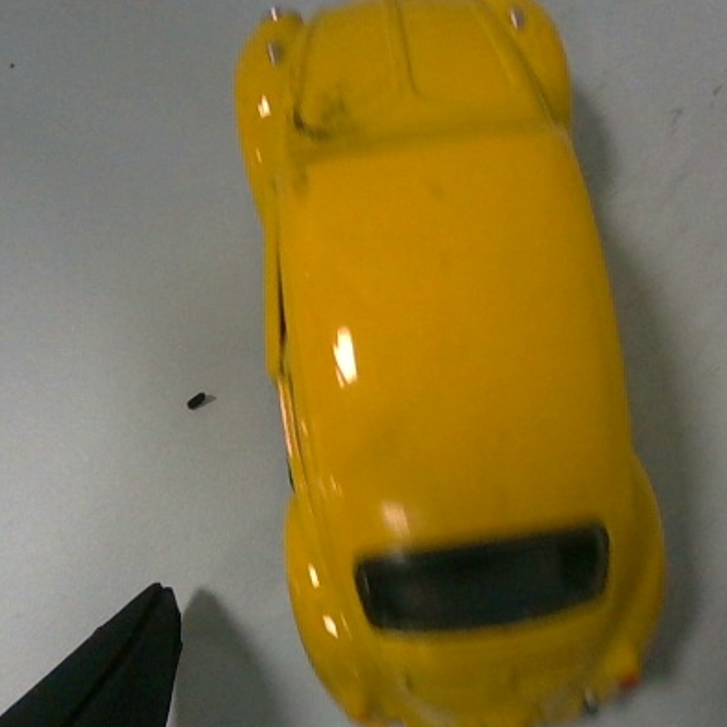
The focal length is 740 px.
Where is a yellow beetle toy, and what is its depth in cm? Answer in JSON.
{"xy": [447, 362], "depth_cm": 7.6}
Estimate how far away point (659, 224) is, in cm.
12.3
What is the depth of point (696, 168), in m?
0.125
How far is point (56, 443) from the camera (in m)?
0.111
